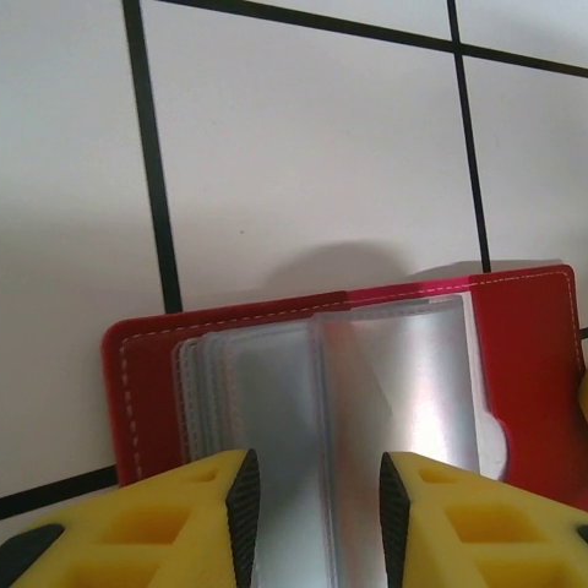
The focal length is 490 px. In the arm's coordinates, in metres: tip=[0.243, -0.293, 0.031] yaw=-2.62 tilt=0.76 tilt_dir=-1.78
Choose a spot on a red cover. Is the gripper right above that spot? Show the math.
Red cover: pixel (526, 306)
Spot straight below the gripper: (278, 455)
Offset right in the picture ~ 0.092 m
Offset up in the picture ~ 0.036 m
Picture right, in the arm's axes = (cos(yaw), sin(yaw)) = (cos(-2.62), sin(-2.62)) = (-0.867, -0.498)
Picture up, in the arm's axes = (-sin(yaw), cos(yaw)) = (0.498, -0.867)
Move = offset right * picture right + offset up * picture up = 0.092 * (-0.867, -0.498) + 0.036 * (0.498, -0.867) = (-0.062, -0.077) m
Goal = tip + move = (0.243, -0.293) + (-0.062, -0.077) = (0.181, -0.370) m
Distance to move = sqrt((-0.062)**2 + (-0.077)**2) = 0.099 m
Lined up (within 0.02 m)? 0.099 >= 0.02, so no
